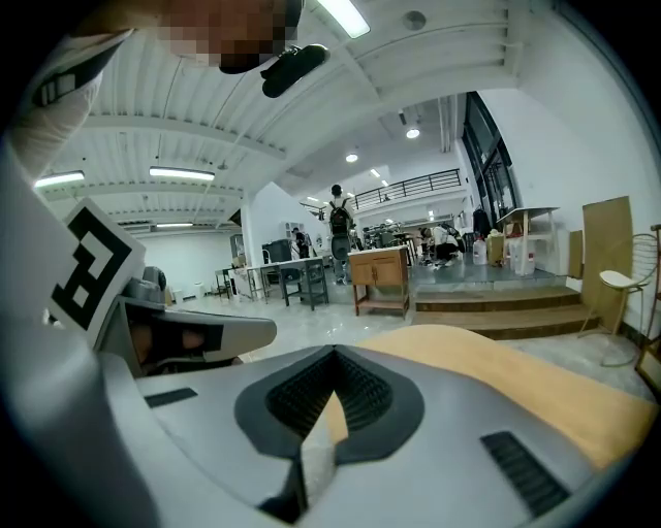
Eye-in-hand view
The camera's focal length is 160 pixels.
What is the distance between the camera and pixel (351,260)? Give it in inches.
About 68.5 inches
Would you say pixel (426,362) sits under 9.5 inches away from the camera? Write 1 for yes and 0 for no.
0
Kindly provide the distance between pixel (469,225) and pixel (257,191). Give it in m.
About 7.539 metres
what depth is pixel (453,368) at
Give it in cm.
About 27.5 centimetres
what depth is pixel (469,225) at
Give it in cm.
About 503.6 centimetres
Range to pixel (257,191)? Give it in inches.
About 130.0 inches
